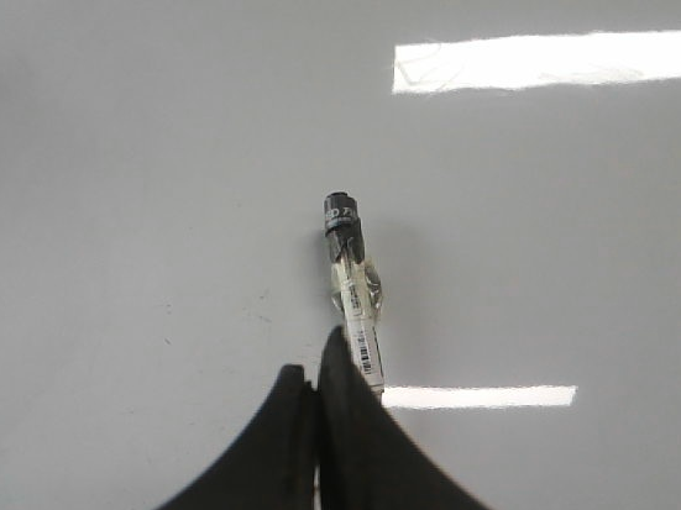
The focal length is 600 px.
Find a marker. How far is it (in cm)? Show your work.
Pixel: (354, 287)
Endpoints: (332, 297), (381, 291)
Span in the image = sqrt((381 - 332)^2 + (297 - 291)^2) = 49 px
Physical span ≈ 2.9 cm
Depth = focal length * physical span / span in the image = 600 * 2.9 / 49 = 35.5 cm
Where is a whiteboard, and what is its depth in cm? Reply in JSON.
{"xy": [111, 222], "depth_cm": 37.5}
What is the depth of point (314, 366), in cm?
34.9
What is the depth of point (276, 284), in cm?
36.3
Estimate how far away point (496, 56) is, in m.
0.404
